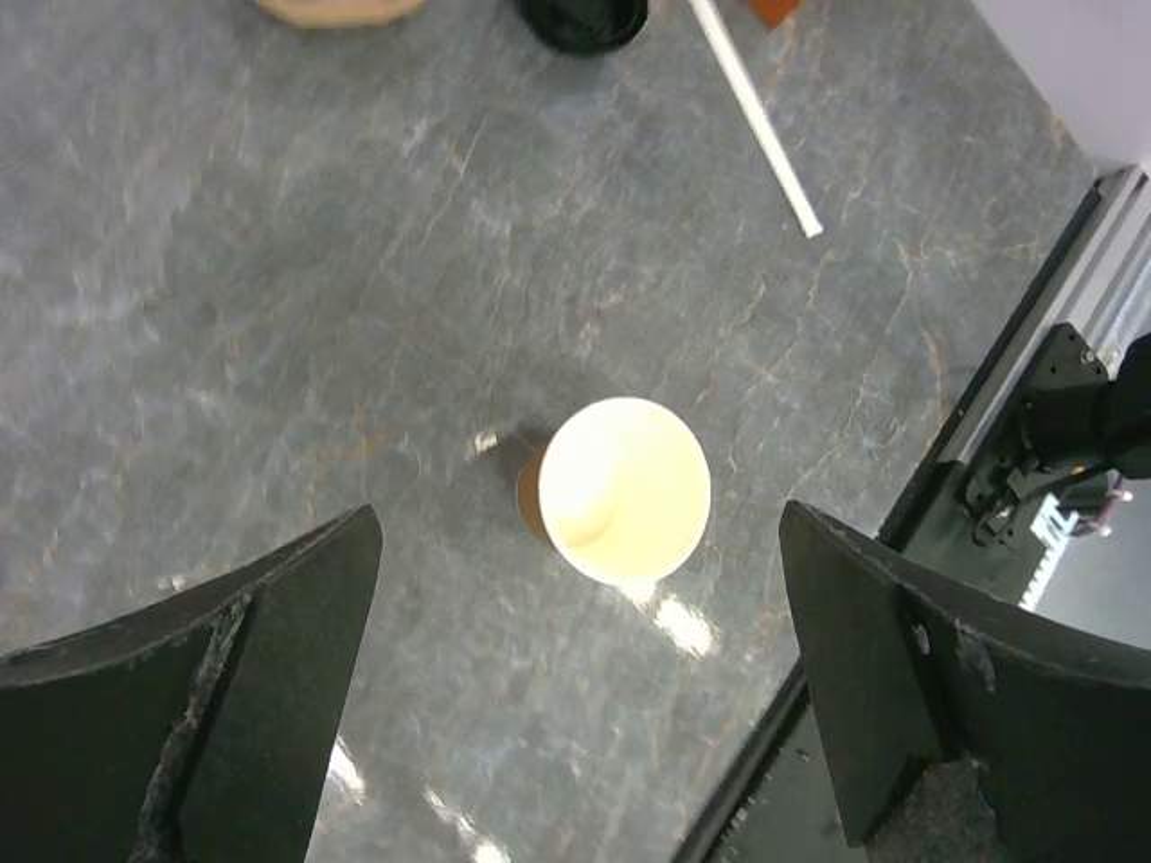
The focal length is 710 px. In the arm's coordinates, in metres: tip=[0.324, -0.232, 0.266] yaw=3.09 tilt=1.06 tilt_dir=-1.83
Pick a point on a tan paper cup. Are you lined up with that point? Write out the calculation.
Tan paper cup: at (624, 477)
Spot straight below the gripper: (427, 534)
Error right in the image: about 0.111 m
Error up in the image: about 0.032 m
Image right, in the arm's axes = (cos(yaw), sin(yaw)) = (cos(3.09), sin(3.09)) = (-0.999, 0.052)
Image up, in the arm's axes = (-sin(yaw), cos(yaw)) = (-0.052, -0.999)
Move = error right * image right + error up * image up = 0.111 * (-0.999, 0.052) + 0.032 * (-0.052, -0.999) = (-0.113, -0.026) m
Target = tip + move = (0.324, -0.232) + (-0.113, -0.026) = (0.211, -0.258) m
Distance to move = sqrt((-0.113)^2 + (-0.026)^2) = 0.116 m
Lined up (within 0.02 m)? 0.116 >= 0.02, so no
